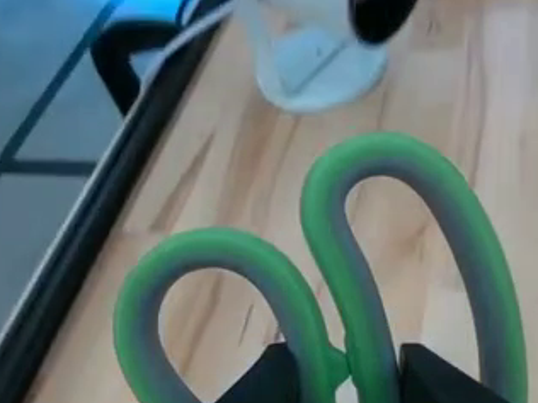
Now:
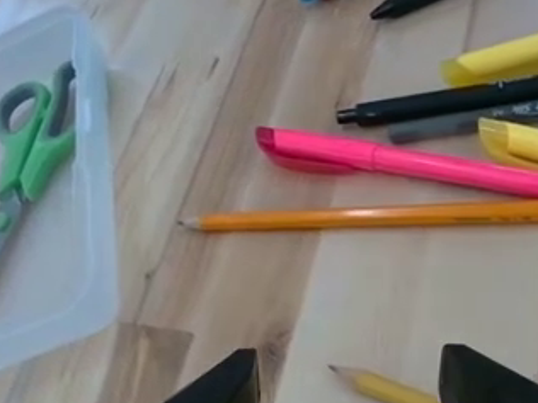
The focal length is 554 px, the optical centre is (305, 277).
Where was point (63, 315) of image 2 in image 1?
out of view
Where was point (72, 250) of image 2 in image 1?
out of view
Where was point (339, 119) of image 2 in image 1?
out of view
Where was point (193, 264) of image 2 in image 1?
out of view
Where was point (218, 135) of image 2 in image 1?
out of view
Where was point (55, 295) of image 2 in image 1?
out of view
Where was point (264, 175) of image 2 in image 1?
out of view
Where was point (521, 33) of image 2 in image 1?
out of view
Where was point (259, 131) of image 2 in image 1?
out of view
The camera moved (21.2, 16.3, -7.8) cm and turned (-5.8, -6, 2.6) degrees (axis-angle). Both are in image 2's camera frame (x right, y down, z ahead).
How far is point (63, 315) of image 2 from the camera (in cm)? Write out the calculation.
Same point in image 1: out of view, so can't triangulate
Depth ≈ 22.2 cm
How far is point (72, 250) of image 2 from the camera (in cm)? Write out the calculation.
Same point in image 1: out of view, so can't triangulate
Depth ≈ 27.4 cm
